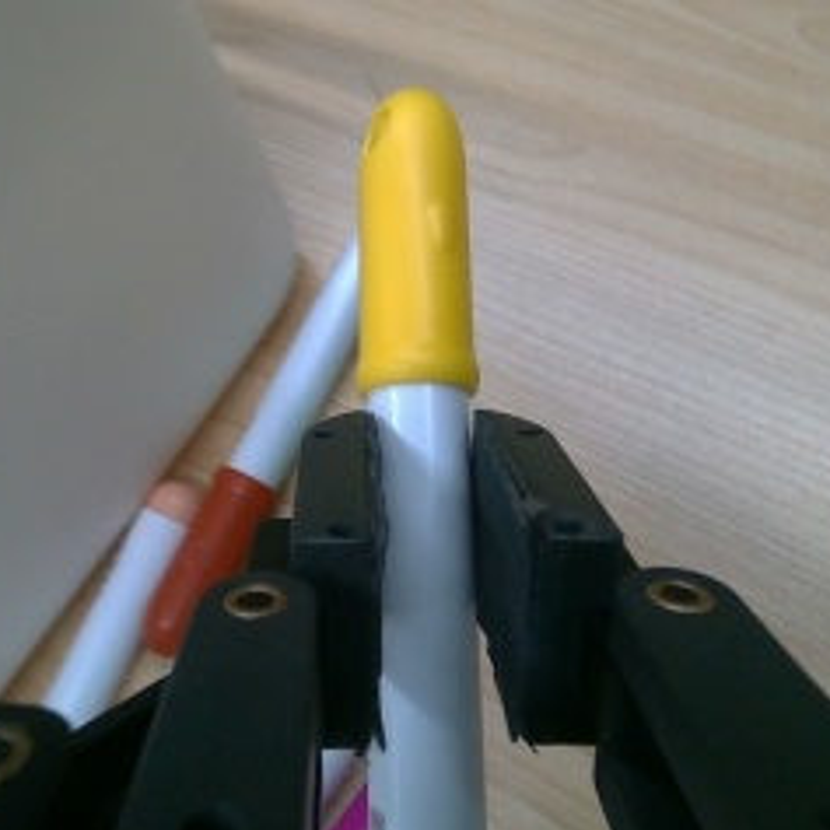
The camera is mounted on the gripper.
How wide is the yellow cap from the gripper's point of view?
About 15 mm
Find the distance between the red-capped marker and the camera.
About 181 mm
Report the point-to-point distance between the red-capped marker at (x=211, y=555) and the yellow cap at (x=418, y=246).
About 106 mm
